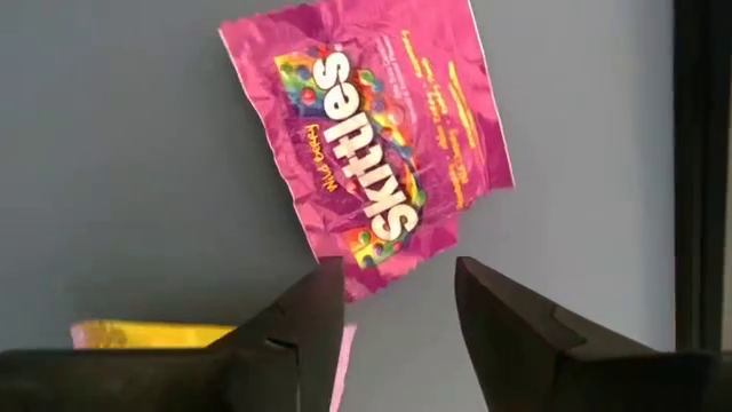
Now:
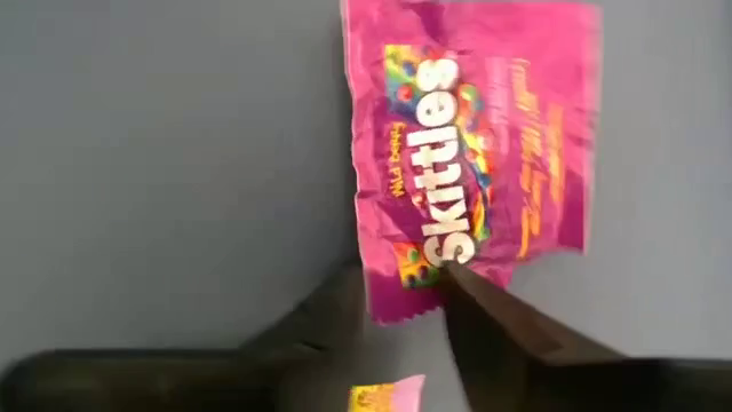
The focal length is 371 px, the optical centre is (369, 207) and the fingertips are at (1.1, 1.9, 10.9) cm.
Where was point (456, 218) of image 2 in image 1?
[392, 192]
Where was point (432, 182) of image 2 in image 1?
[360, 168]
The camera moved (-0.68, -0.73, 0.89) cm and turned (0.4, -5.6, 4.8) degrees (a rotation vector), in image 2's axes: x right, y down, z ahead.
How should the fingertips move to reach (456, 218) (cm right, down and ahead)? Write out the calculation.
In image 1: (392, 192)
Lens distortion: small
Without the rotation = (392, 192) rotated by (-0.4, 5.6, -4.8) degrees = (427, 191)
Disparity in x = 427 − 456 = -29 px
Pixels from centre = 427 − 369 = 58 px
Depth = (focal length × move right − pixels from centre × move ahead) ÷ disparity = (371 × (-0.68) − 58 × 0.89) ÷ (-29) = (-252.28 − 51.62) ÷ (-29) = -303.9 ÷ (-29) = 10.5 cm
Right of the camera = (x − centre x) × depth ÷ focal length = (456 − 369) × 10.5 ÷ 371 = 2.5 cm
Down from the camera = (y − centre y) × depth ÷ focal length = (218 − 207) × 10.5 ÷ 371 = 0.3 cm
From the fingertips = (right, down, depth) − fingertips = (2.5, 0.3, 10.5) − (1.1, 1.9, 10.9) = (1.4, -1.6, -0.4) cm
Would the fingertips close on that exact spot? maybe
